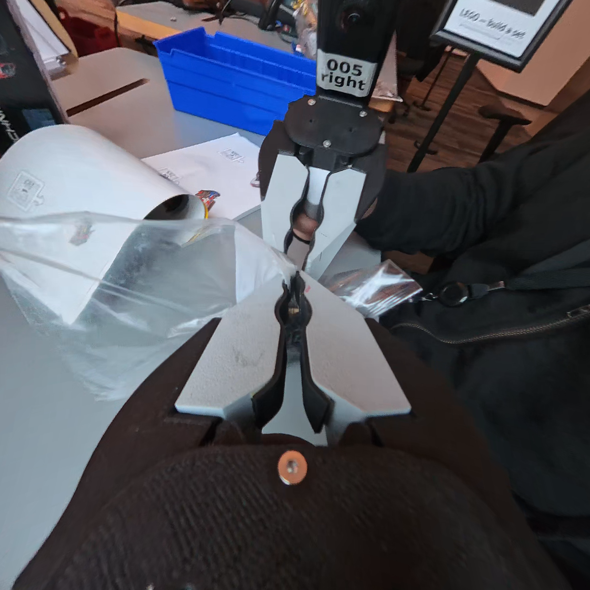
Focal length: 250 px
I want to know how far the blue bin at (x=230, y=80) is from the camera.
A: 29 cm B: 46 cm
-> B
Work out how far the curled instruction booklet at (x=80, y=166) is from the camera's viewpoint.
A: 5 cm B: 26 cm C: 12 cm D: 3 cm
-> B
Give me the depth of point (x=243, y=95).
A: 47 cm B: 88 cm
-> A
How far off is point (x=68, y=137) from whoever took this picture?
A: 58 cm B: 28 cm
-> B
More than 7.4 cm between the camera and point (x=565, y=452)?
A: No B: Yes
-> B
